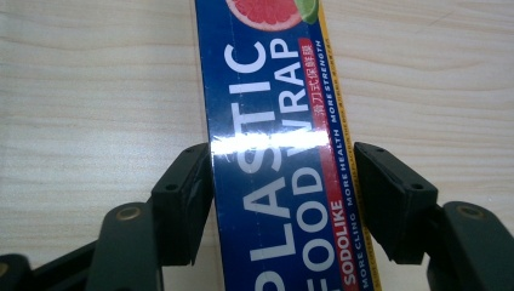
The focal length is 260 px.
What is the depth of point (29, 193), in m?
0.114
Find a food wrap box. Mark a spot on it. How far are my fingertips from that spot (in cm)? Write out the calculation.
Where the fingertips would meet: pixel (279, 163), depth ≈ 11.4 cm
Food wrap box: pixel (295, 239), depth ≈ 7.9 cm
Ahead = object depth - fingertip depth = 7.9 - 11.4 = -3.5 cm
Right of the fingertips ≈ 0.2 cm
Down from the fingertips ≈ 2.1 cm
Distance = √(ahead² + right² + down²) = √((-3.5)² + 0.2² + 2.1²) = 4.1 cm
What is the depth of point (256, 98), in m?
0.088
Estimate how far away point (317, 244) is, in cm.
7.9
